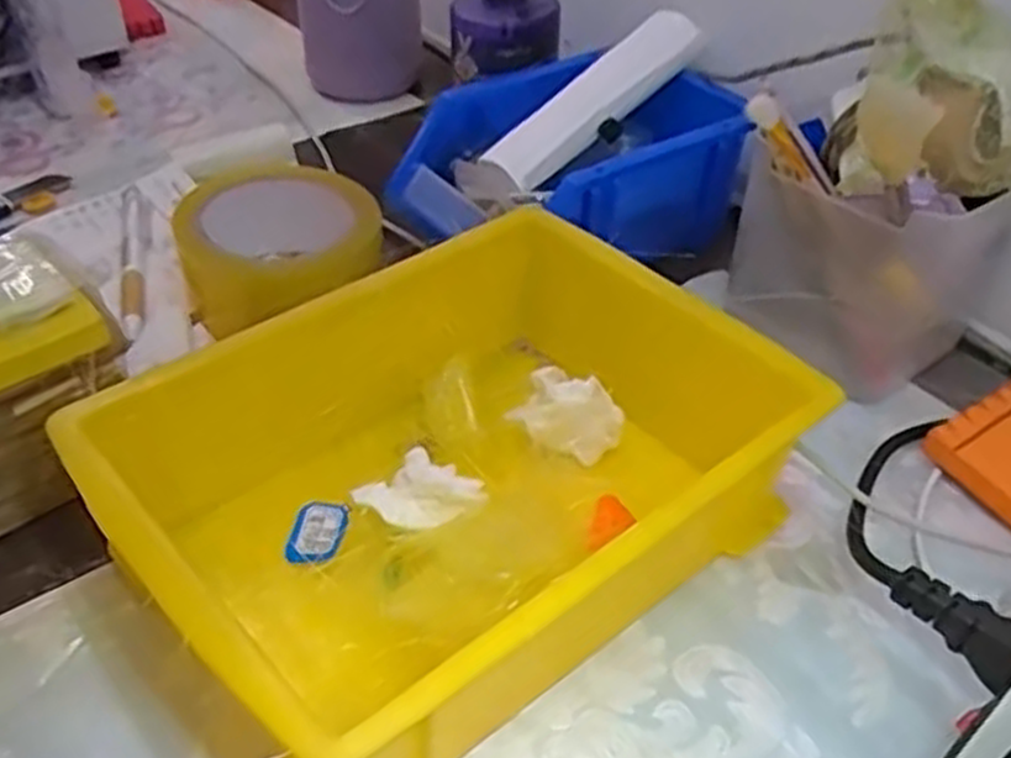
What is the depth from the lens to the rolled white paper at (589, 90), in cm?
52.8
